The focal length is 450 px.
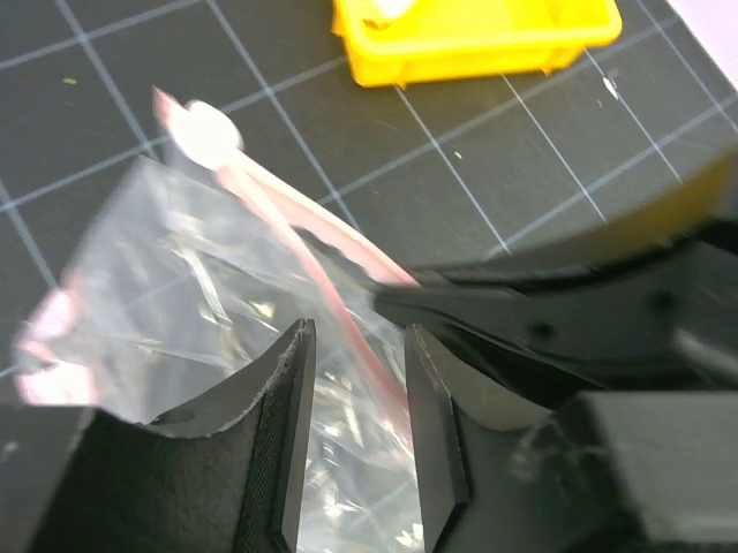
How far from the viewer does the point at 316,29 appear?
1.329 ft

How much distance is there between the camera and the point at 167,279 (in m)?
0.398

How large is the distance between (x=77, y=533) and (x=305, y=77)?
0.409 metres

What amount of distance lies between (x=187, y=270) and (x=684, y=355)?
15.03 inches

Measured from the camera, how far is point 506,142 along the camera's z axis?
0.415 metres

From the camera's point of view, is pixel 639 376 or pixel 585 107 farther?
pixel 585 107

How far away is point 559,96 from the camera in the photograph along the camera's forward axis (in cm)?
44.0

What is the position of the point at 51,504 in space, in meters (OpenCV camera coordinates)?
(-0.021, 0.015, 0.030)

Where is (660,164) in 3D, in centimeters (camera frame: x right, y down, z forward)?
(28.7, -11.4, 44.3)

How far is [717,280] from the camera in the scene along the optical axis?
8.0 centimetres

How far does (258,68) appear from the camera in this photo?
1.264 ft

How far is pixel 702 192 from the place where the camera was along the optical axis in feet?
0.286

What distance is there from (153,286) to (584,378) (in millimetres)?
379

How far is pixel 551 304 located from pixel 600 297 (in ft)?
0.043

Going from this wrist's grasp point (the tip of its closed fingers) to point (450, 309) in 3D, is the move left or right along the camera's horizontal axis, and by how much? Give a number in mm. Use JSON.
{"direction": "right", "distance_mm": 28}

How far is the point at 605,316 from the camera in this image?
99 millimetres

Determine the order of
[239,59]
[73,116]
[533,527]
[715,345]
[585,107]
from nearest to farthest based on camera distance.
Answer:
[533,527]
[715,345]
[73,116]
[239,59]
[585,107]

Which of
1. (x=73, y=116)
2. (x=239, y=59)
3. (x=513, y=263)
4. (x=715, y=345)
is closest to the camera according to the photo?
(x=715, y=345)

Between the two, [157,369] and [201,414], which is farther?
[157,369]

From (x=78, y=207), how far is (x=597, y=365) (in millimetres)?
358

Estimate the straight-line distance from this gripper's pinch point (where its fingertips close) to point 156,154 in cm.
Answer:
28.4

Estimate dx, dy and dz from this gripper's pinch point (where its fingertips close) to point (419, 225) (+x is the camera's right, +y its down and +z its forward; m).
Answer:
(0.044, -0.063, 0.230)

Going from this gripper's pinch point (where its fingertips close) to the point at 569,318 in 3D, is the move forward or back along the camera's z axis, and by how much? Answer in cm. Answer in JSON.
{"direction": "back", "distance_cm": 4.2}

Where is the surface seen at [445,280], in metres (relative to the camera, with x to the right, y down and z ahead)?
(0.025, 0.000, 0.149)

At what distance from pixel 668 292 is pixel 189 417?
0.092 meters

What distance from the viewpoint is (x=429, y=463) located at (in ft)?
0.324

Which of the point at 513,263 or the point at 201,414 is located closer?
the point at 201,414
